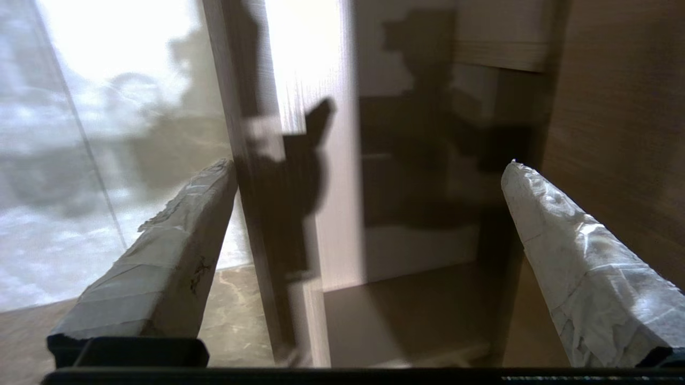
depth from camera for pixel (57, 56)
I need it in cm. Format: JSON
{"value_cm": 42.3}
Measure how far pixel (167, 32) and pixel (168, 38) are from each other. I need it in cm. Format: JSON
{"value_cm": 0.8}
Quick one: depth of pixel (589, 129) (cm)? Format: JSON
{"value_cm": 16.1}
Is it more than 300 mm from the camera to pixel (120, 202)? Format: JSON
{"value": true}
